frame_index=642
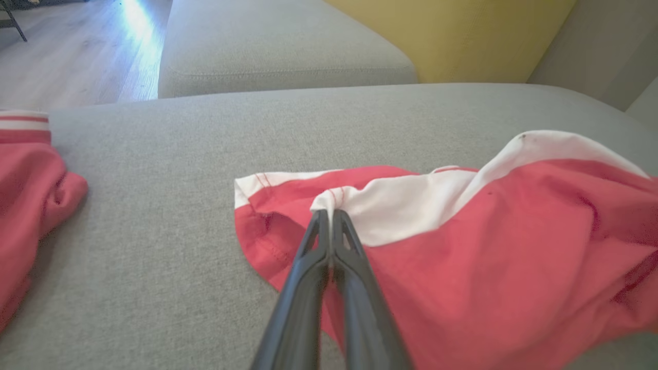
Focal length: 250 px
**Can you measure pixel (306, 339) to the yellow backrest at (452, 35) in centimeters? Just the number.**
68.2

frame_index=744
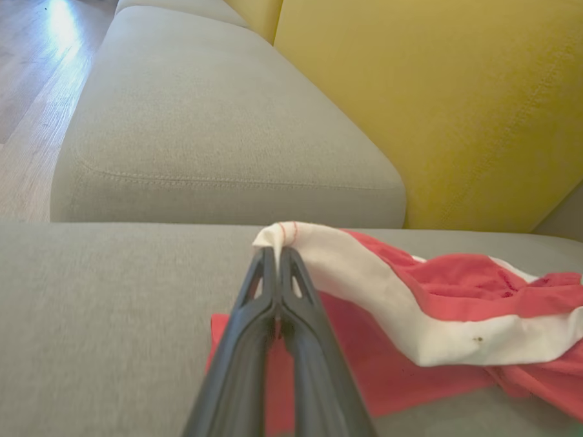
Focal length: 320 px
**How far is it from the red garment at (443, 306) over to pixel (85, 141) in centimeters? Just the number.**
43.9

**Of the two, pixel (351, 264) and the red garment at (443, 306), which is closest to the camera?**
pixel (351, 264)

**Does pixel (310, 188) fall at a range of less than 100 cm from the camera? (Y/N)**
Y

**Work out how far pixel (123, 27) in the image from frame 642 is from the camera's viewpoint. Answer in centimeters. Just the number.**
160.2

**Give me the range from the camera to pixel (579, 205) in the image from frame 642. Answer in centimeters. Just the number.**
13.3

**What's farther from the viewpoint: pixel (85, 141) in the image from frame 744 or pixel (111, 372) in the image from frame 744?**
pixel (85, 141) in the image from frame 744

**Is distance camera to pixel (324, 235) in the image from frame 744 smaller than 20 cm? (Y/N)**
Y

